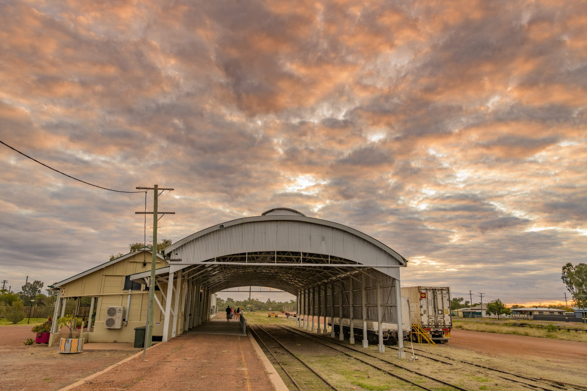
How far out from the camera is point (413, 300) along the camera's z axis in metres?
25.6

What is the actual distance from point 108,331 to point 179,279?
15.8 ft

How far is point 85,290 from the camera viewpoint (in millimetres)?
20578

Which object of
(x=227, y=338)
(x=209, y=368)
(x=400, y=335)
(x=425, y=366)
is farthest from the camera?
(x=227, y=338)

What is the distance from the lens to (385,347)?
72.7 feet

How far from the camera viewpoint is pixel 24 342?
66.7ft

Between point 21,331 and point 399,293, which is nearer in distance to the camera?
point 399,293

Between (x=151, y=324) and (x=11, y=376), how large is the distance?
633 cm

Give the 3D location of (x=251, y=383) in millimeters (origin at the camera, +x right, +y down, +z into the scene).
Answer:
(-1124, 5055, 9719)

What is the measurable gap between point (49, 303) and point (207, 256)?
58399 mm

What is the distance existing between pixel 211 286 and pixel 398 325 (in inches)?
1259

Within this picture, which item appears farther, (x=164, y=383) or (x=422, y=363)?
(x=422, y=363)

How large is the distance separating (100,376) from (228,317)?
3770 centimetres

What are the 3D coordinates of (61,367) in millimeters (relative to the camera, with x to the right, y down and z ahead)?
(-7856, 5841, 12227)

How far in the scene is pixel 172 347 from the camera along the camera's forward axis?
1633 cm

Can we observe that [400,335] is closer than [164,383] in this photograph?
No

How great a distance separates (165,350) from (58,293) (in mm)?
10024

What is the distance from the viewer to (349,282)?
26188 mm

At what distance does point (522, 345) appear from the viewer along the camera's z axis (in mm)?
24547

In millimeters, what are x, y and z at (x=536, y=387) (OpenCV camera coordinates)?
(7683, 6071, 11430)

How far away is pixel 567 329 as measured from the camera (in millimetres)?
38750

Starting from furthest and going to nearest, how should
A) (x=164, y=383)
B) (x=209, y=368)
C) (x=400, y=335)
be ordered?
(x=400, y=335), (x=209, y=368), (x=164, y=383)

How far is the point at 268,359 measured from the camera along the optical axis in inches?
585
